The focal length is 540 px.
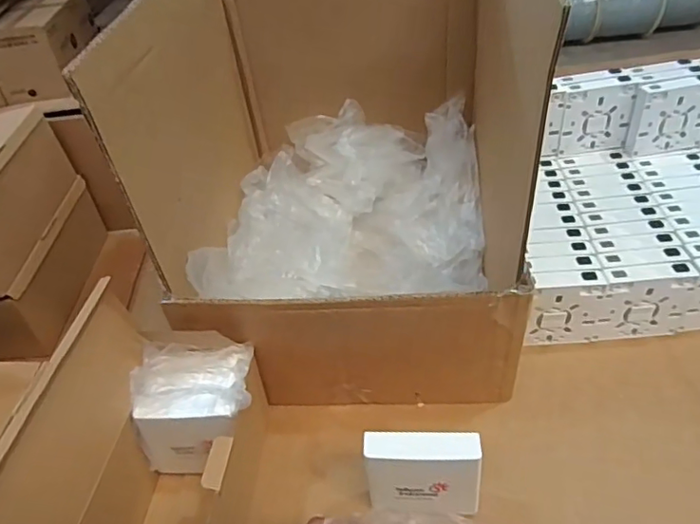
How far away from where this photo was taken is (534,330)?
569 millimetres

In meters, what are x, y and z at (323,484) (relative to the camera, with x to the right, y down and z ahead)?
(-0.024, 0.192, 0.487)

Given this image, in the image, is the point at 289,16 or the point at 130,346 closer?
the point at 130,346

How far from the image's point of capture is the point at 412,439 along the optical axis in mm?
417

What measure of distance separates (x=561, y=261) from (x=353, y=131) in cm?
26.8

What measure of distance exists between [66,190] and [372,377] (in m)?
0.452

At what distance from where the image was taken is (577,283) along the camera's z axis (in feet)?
1.741

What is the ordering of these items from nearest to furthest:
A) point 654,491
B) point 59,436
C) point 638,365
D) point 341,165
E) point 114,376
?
point 59,436 < point 114,376 < point 654,491 < point 638,365 < point 341,165

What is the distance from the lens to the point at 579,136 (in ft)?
2.201

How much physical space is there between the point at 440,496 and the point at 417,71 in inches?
17.55

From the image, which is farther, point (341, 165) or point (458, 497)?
point (341, 165)

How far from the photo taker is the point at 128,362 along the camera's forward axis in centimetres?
44.7

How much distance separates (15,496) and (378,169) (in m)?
0.460

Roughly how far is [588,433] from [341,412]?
22.8 cm

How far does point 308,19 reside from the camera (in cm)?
58.4

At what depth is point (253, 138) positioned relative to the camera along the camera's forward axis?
66.5 cm

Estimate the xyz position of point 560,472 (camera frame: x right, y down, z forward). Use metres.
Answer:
(0.182, 0.180, 0.492)

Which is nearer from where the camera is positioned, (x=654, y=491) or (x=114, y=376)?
(x=114, y=376)

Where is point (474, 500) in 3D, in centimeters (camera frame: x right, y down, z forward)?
(9.5, 18.3, 43.7)

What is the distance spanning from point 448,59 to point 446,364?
1.129ft

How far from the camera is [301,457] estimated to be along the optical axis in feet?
1.671

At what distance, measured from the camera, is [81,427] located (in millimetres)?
400

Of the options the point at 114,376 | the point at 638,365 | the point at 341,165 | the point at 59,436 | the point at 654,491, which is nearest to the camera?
the point at 59,436
